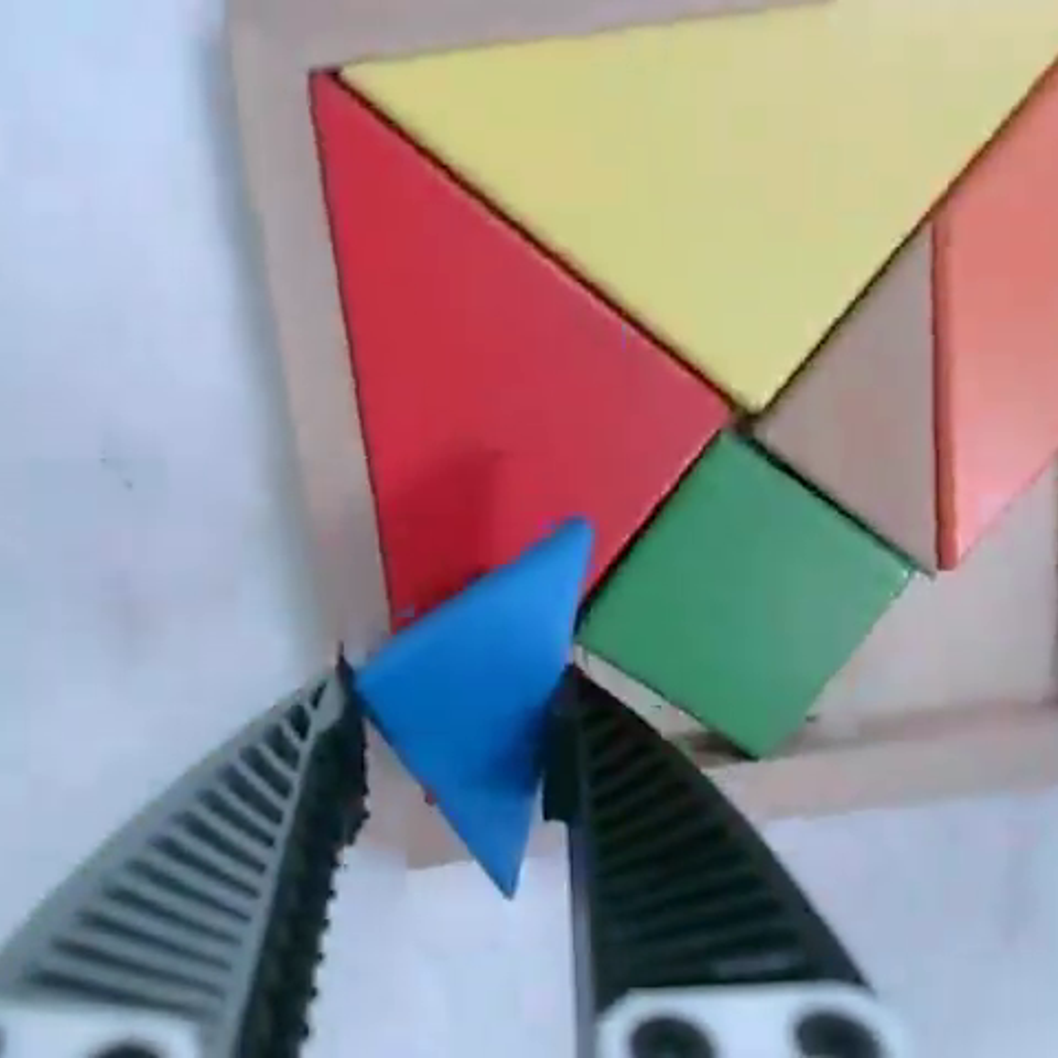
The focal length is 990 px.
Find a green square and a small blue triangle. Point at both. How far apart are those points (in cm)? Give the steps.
Green square: at (739, 594), depth: about 13.8 cm
Small blue triangle: at (474, 684), depth: about 11.5 cm
Offset across the image: about 3.8 cm
Depth offset = 13.8 - 11.5 = 2.3 cm
Total distance = sqrt(offset across the image^2 + depth offset^2) = sqrt(3.8^2 + 2.3^2) = 4.4 cm
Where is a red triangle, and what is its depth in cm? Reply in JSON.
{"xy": [483, 386], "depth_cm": 13.1}
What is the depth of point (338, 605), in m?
0.139
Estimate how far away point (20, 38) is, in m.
0.129
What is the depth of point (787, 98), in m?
0.124
